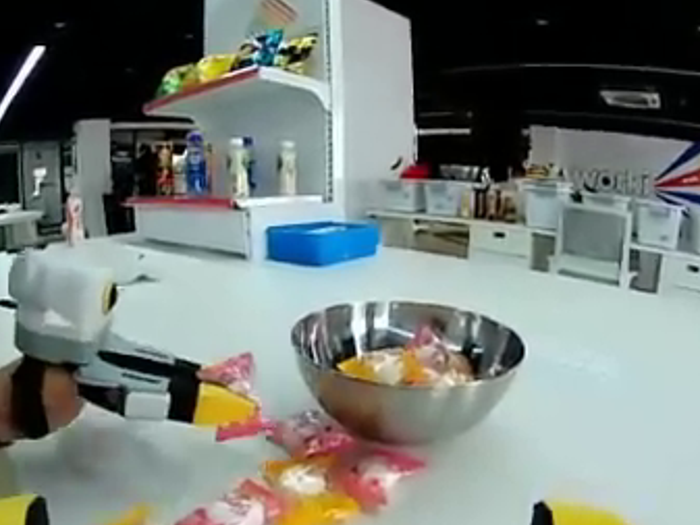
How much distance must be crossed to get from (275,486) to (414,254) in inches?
42.90

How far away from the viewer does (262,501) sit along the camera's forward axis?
0.25 metres

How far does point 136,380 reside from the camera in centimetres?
26.3

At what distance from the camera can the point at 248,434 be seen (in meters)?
0.31

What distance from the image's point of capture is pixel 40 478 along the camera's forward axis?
0.25m

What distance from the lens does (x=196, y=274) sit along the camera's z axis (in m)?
0.98

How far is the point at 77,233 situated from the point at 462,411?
1686 mm

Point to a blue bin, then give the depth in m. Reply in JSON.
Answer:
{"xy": [322, 241], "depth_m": 1.094}

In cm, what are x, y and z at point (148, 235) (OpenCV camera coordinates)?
(-75.4, -11.2, 153.1)

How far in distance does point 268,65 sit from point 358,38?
228.6 cm

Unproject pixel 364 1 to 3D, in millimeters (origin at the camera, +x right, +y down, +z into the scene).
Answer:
(201, -2157, 3163)

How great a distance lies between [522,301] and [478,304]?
0.10 meters

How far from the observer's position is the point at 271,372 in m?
0.48

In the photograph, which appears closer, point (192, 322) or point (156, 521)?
point (156, 521)

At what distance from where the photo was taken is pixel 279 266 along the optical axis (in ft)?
3.55

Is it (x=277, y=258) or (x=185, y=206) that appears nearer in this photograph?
(x=277, y=258)

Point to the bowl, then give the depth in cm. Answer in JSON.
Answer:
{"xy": [410, 391], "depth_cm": 27.4}

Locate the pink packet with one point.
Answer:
(235,368)

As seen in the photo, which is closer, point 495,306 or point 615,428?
point 615,428

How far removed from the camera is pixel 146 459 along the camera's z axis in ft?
0.98
